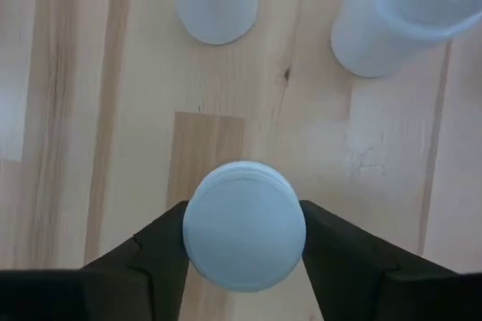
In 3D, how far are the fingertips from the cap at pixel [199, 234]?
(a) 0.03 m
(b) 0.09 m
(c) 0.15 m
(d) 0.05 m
a
